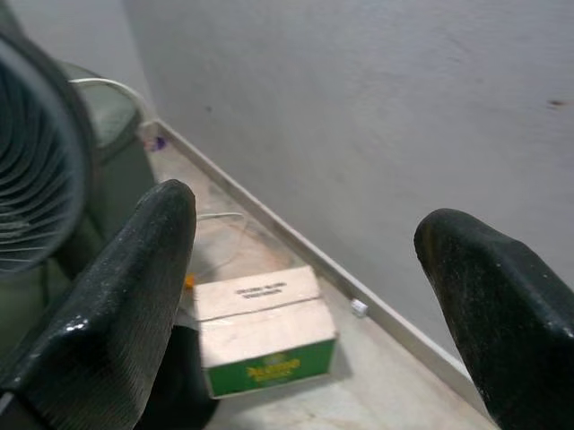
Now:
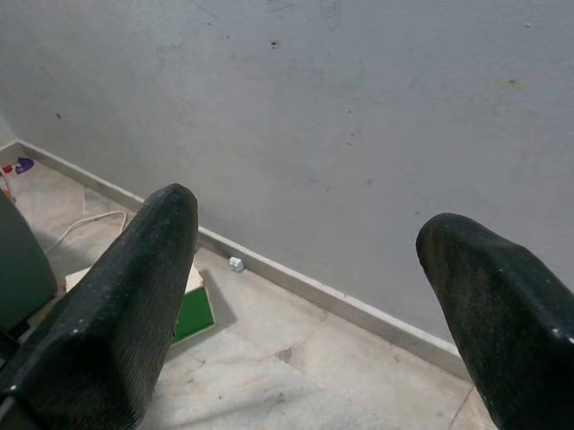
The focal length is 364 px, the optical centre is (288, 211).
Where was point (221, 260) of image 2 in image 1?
[341, 297]
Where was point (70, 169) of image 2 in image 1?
[200, 159]
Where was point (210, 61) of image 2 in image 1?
[432, 102]
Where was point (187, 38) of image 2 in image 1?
[412, 70]
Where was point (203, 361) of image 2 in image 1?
[312, 414]
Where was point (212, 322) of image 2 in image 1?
[327, 372]
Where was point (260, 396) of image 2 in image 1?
out of view
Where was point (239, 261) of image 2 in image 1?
[365, 306]
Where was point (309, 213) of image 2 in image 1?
hidden
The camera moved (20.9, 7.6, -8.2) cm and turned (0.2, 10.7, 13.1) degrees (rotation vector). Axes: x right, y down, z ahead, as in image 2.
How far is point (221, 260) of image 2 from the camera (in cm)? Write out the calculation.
In image 1: (341, 297)
Lens distortion: small
Without the rotation = (341, 297) rotated by (-0.2, -10.7, -13.1) degrees = (291, 291)
Parallax in x = 291 − 221 = 70 px
Pixels from centre = 291 − 288 = 3 px
Depth = (focal length × move right − pixels from centre × move ahead) ÷ parallax = (364 × 20.9 − 3 × (-8.2)) ÷ 70 = (7607.6 − (-24.6)) ÷ 70 = 7632.2 ÷ 70 = 109.0 cm
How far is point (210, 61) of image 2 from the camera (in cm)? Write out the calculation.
In image 1: (432, 102)
Lens distortion: small
Without the rotation = (432, 102) rotated by (-0.2, -10.7, -13.1) degrees = (332, 88)
Parallax in x = 332 − 210 = 122 px
Pixels from centre = 332 − 288 = 44 px
Depth = (focal length × move right − pixels from centre × move ahead) ÷ parallax = (364 × 20.9 − 44 × (-8.2)) ÷ 122 = (7607.6 − (-360.8)) ÷ 122 = 7968.4 ÷ 122 = 65.3 cm
